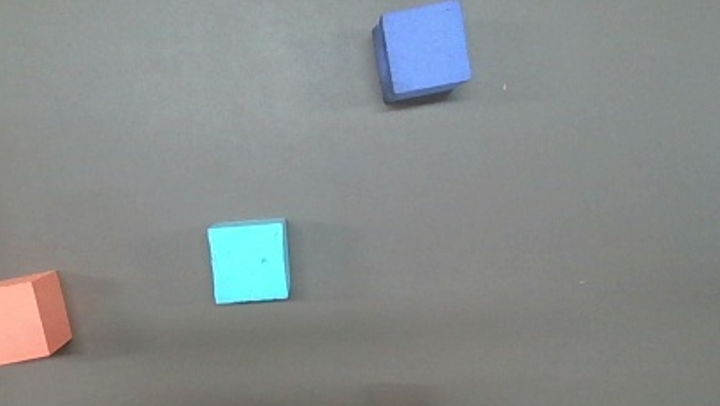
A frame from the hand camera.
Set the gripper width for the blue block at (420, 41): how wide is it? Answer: Around 6.5 cm.
